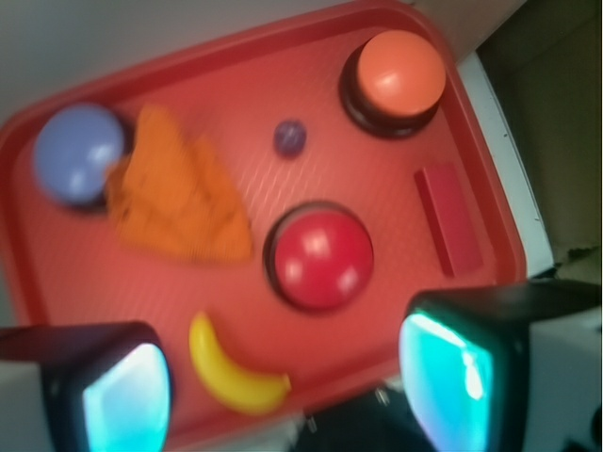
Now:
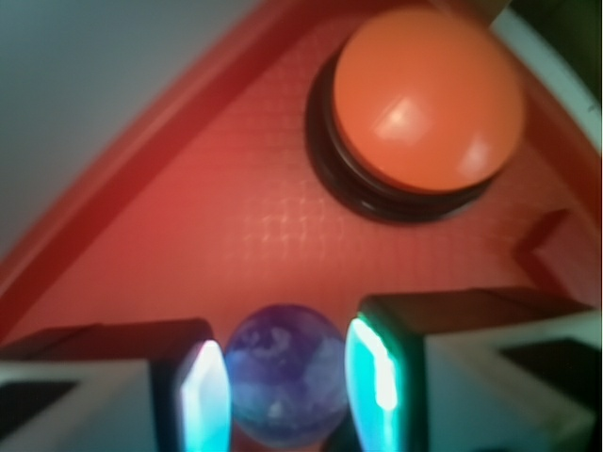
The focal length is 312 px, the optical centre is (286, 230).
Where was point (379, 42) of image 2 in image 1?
[387, 39]
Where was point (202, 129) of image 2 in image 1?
[290, 47]
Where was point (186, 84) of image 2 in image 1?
[294, 21]
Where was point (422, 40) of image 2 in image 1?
[406, 46]
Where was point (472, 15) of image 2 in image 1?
[446, 52]
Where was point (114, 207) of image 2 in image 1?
[230, 63]
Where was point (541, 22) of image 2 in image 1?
[495, 76]
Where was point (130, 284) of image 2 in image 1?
[220, 103]
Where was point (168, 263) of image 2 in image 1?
[244, 101]
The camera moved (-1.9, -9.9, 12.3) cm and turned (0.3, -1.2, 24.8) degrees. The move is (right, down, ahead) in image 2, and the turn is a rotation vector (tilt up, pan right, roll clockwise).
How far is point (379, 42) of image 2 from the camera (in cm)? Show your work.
Same point in image 1: (387, 39)
Lens distortion: too large to triangulate
Depth ≈ 10.6 cm
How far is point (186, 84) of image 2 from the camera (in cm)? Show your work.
Same point in image 1: (294, 21)
Lens distortion: too large to triangulate
Depth ≈ 13.1 cm
